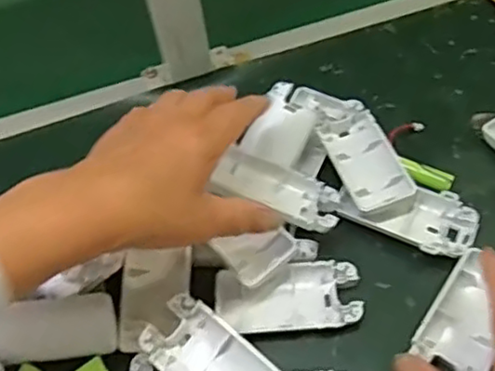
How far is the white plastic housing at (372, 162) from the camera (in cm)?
48.9
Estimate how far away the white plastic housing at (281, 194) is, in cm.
46.1
